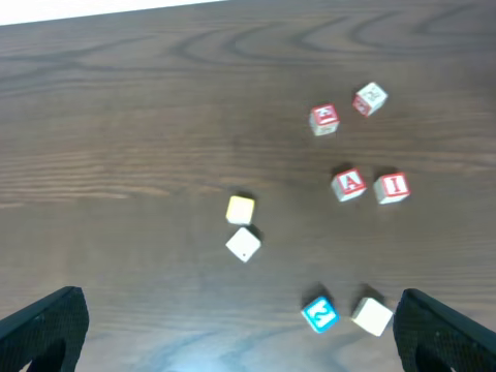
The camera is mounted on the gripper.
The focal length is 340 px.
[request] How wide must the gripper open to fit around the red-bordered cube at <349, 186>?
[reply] Maybe 0.039 m.
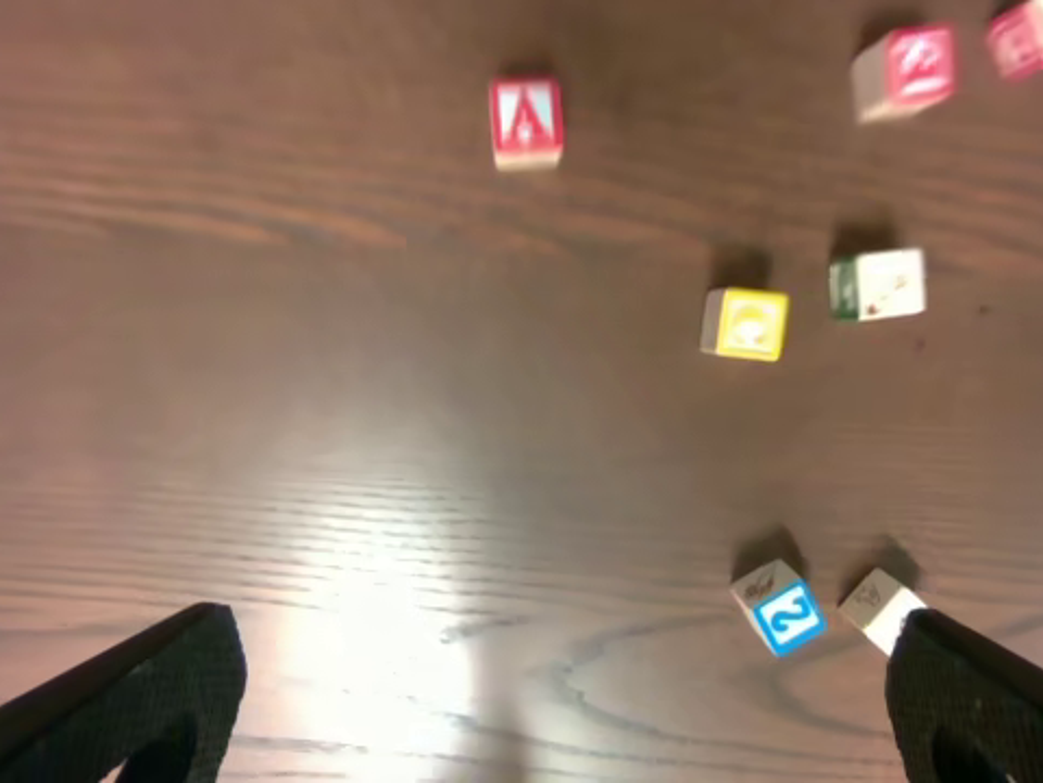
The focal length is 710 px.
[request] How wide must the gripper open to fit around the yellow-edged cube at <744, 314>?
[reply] Maybe 0.036 m.
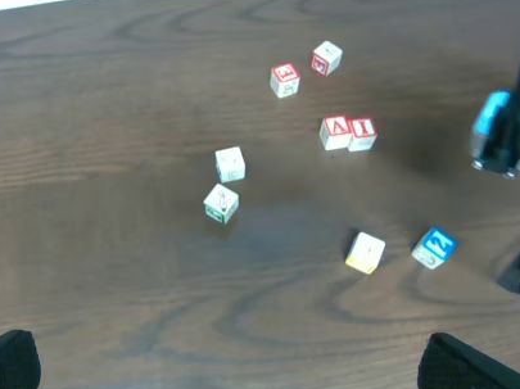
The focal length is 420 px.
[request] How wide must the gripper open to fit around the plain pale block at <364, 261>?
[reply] Maybe 0.032 m.
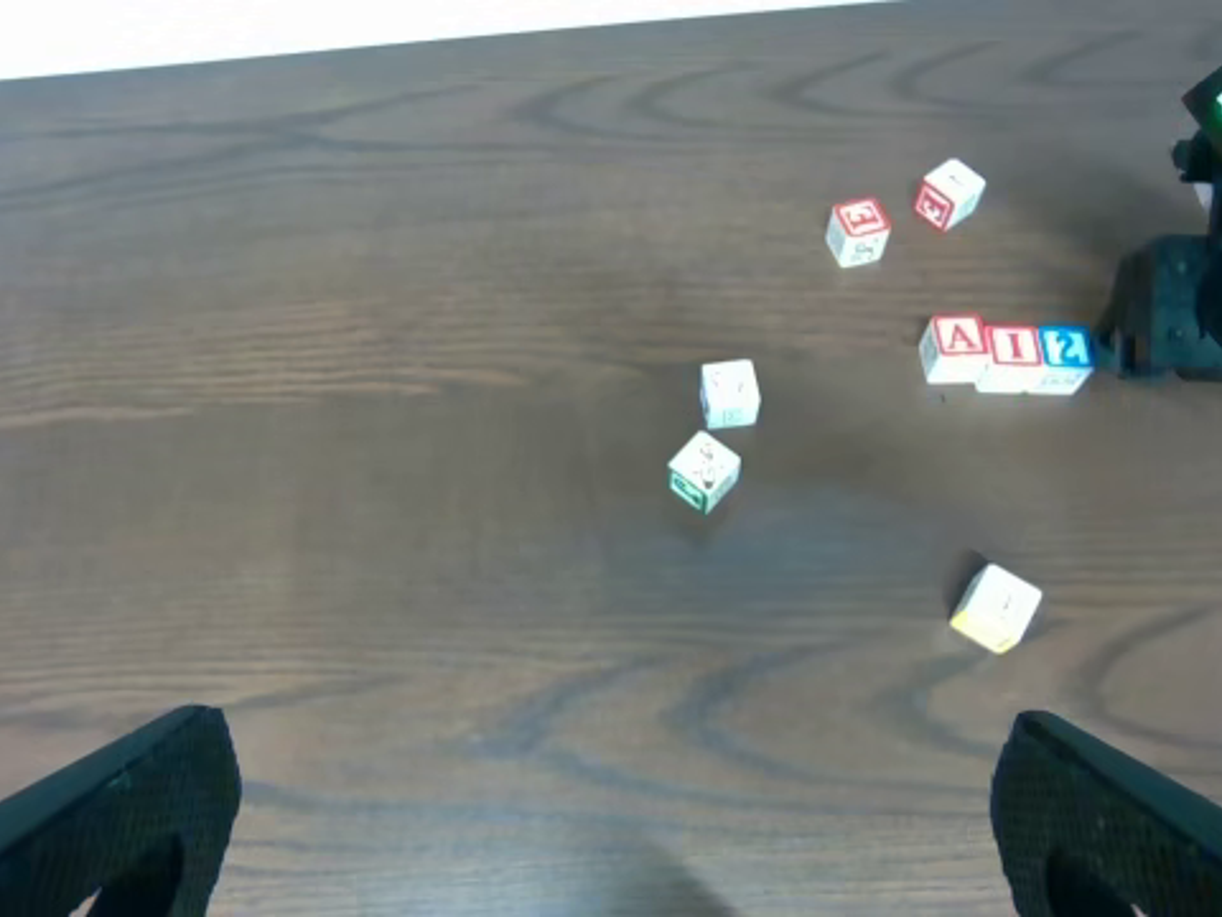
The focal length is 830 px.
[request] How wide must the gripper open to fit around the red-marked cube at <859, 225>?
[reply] Maybe 0.042 m.
